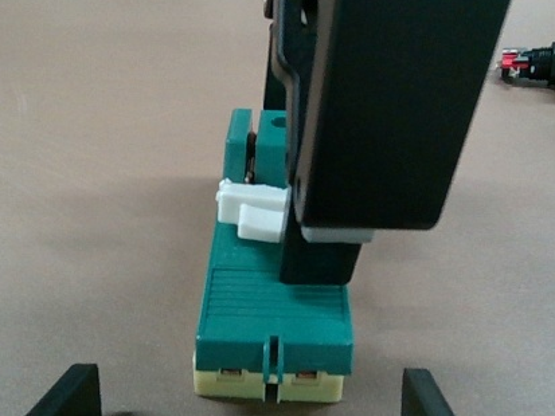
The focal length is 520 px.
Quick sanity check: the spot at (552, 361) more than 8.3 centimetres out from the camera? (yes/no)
yes
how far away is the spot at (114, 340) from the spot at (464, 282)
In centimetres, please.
12.9 centimetres
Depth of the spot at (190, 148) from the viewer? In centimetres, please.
27.3 centimetres
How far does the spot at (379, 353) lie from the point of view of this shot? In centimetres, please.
17.1 centimetres
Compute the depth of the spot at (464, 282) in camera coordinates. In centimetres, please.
19.9 centimetres
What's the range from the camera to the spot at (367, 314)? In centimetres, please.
18.4 centimetres
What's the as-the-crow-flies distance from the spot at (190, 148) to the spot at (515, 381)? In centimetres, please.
18.5 centimetres
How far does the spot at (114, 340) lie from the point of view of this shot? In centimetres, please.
17.2 centimetres
